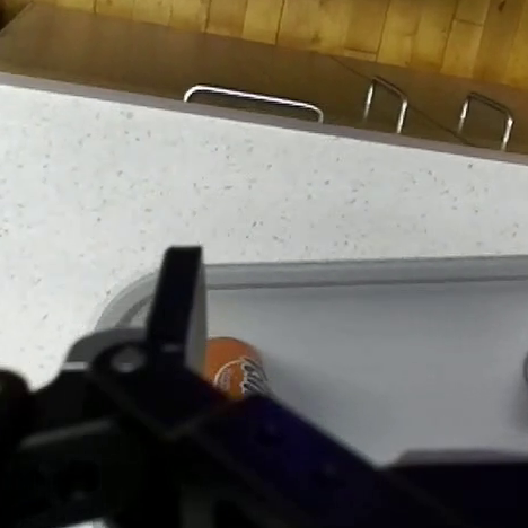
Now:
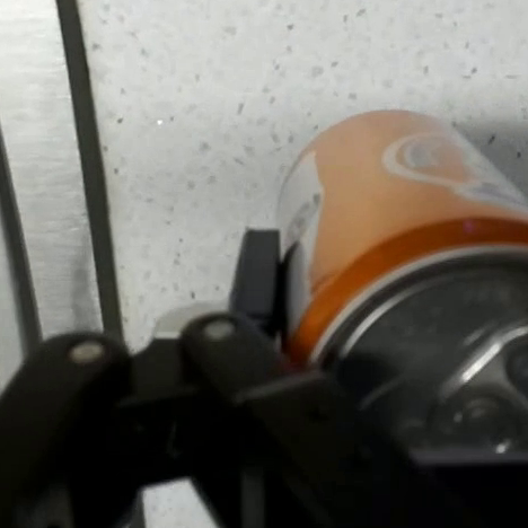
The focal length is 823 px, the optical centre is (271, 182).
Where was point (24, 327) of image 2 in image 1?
out of view
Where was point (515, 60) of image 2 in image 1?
[62, 278]
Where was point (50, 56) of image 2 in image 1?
out of view
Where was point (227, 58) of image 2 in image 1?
out of view
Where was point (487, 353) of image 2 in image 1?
out of view
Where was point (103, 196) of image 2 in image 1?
out of view
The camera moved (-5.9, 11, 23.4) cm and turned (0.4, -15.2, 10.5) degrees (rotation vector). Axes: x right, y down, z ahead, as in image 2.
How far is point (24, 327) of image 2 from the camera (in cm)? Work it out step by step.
Match in image 1: out of view, so can't triangulate
Depth by eye: about 29.7 cm
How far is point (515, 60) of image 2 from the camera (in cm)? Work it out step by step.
Match in image 1: (62, 278)
Lens distortion: small
With the camera's turn undone = (62, 278) rotated by (-0.4, 15.2, -10.5) degrees = (304, 297)
Disparity in y = 297 - 60 = 237 px
Pixels from centre = 297 - 182 = 115 px
Depth = (focal length * move down - pixels from centre * move ahead) / disparity = (823 * 11 - 115 * 23.4) / 237 = (9053 - 2691) / 237 = 6362 / 237 = 26.8 cm
